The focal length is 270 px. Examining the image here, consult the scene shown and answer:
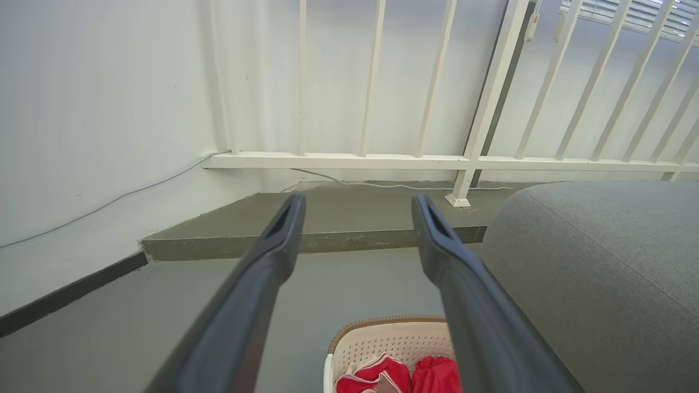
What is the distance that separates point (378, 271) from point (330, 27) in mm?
774

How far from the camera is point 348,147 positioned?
42.07 inches

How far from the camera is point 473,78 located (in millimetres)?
1002

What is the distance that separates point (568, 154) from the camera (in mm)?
1031

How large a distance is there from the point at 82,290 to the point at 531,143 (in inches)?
57.17

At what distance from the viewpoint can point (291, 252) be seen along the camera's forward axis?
88mm

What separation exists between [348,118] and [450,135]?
1.426ft

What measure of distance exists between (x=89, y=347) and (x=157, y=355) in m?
0.142

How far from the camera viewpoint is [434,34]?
2.930 feet

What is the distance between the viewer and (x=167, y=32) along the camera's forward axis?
56.2cm

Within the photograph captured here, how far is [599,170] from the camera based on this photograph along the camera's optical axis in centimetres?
103.1

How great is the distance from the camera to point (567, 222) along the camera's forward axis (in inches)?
19.54

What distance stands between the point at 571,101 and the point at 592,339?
89.1cm

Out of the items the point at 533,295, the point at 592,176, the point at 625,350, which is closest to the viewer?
the point at 625,350

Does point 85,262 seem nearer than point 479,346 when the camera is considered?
No

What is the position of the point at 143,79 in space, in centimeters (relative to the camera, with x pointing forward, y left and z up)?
(55.7, 44.0, 23.2)

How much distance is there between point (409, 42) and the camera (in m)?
0.894

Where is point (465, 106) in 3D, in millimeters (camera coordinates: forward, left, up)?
(1056, -463, 323)

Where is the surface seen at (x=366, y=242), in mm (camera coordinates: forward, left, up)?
(818, -55, -169)

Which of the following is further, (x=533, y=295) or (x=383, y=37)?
(x=383, y=37)

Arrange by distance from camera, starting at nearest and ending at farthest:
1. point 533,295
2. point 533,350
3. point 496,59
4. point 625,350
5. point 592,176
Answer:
point 533,350, point 625,350, point 533,295, point 496,59, point 592,176

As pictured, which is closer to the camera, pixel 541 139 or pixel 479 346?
pixel 479 346

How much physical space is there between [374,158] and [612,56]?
3.005 feet
